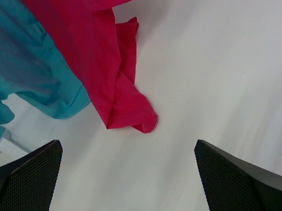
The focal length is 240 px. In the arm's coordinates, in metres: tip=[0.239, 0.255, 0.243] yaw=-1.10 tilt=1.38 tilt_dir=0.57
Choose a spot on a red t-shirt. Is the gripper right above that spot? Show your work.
Red t-shirt: at (92, 41)
Where the gripper would land: (202, 197)
Gap right in the image ≈ -0.166 m
Gap up in the image ≈ 0.312 m
Image right, in the arm's axes = (cos(yaw), sin(yaw)) = (cos(-1.10), sin(-1.10)) = (0.454, -0.891)
Image up, in the arm's axes = (-sin(yaw), cos(yaw)) = (0.891, 0.454)
Move = gap right × image right + gap up × image up = -0.166 × (0.454, -0.891) + 0.312 × (0.891, 0.454) = (0.203, 0.290) m
Target = tip + move = (0.239, 0.255) + (0.203, 0.290) = (0.442, 0.545) m
Length of the move = √(0.203² + 0.290²) = 0.354 m
Lined up (within 0.02 m)? 0.354 ≥ 0.02, so no
